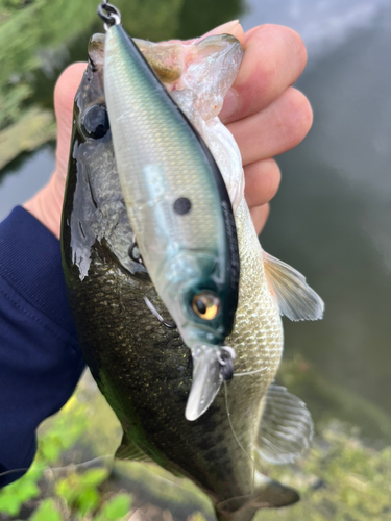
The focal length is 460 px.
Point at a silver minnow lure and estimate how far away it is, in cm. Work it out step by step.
Position in the image: (176, 213)
Edge pixels: (117, 19), (214, 397)
Apparent size = √((214 - 117)² + (397 - 19)²) = 390 px
Real size ≈ 10.0 cm
Depth = focal length × real size / apparent size = 460 × 10.0 / 390 = 11.8 cm
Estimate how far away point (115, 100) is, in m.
0.123
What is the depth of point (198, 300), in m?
0.114
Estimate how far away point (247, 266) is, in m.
0.167
